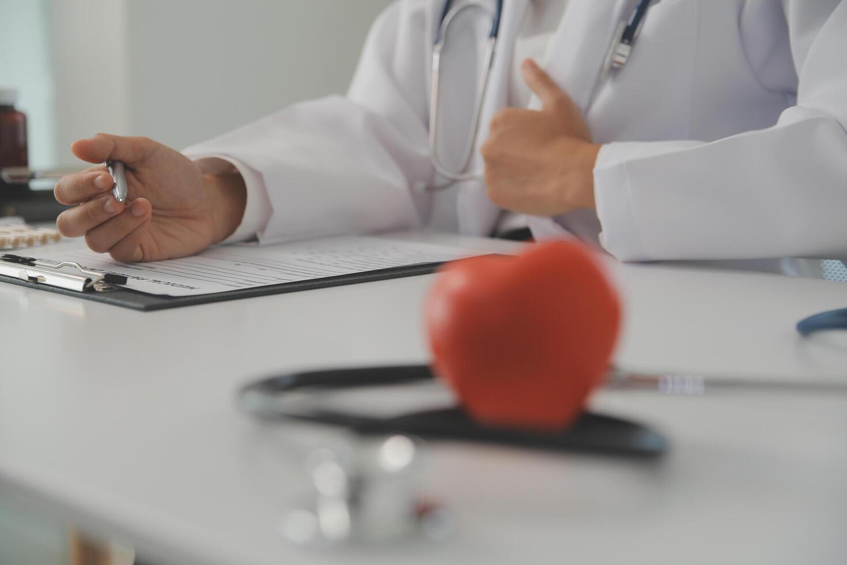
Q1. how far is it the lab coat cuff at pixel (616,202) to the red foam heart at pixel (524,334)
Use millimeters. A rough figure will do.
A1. 394 mm

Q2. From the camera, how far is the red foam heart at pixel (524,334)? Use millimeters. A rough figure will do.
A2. 446 mm

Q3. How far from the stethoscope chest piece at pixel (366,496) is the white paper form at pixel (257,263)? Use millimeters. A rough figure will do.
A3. 398 mm

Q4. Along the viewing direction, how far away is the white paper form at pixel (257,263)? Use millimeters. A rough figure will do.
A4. 793 mm

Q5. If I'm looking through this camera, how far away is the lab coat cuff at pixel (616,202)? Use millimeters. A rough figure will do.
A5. 822 mm

